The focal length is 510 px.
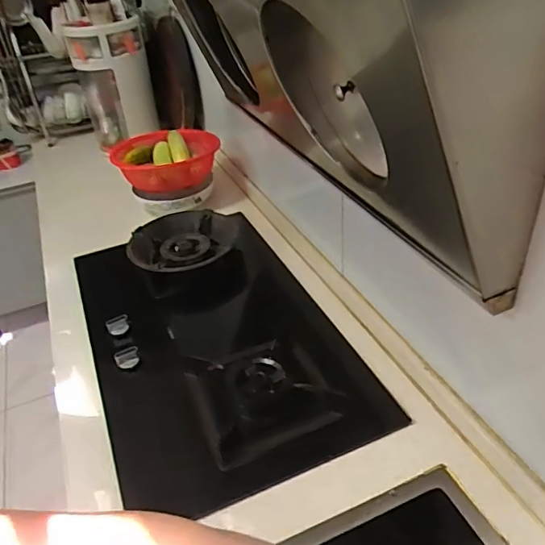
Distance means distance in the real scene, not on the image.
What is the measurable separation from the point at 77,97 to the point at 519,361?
1533mm

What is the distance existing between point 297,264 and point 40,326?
4.137 feet

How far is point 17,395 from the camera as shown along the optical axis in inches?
73.54

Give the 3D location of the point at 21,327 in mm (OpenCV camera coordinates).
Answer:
(-963, 212, 1957)

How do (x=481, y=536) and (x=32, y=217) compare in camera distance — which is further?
(x=32, y=217)

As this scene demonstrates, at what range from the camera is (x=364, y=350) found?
92.5cm

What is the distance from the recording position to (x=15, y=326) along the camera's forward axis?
195.1 centimetres

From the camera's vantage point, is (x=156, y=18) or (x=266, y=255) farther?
(x=156, y=18)

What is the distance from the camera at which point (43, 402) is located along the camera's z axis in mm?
1874

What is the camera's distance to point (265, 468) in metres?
0.744

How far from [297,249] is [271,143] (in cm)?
33.7

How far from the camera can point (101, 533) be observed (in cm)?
31.8

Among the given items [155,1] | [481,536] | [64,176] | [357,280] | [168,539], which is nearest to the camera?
[168,539]

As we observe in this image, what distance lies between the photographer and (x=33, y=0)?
166.2cm

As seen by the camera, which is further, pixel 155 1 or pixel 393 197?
pixel 155 1

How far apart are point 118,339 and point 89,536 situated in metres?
0.691

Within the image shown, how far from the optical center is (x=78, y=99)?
169.3 cm

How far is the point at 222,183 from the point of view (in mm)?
1465

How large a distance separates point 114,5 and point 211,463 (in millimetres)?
1230

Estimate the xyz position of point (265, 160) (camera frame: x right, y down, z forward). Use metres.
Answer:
(-0.018, -0.299, 1.357)

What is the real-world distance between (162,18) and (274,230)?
31.38 inches

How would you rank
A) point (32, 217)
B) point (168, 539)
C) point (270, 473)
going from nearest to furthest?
point (168, 539) < point (270, 473) < point (32, 217)

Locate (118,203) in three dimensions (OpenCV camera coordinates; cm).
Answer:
(-58.0, -26.0, 192.6)
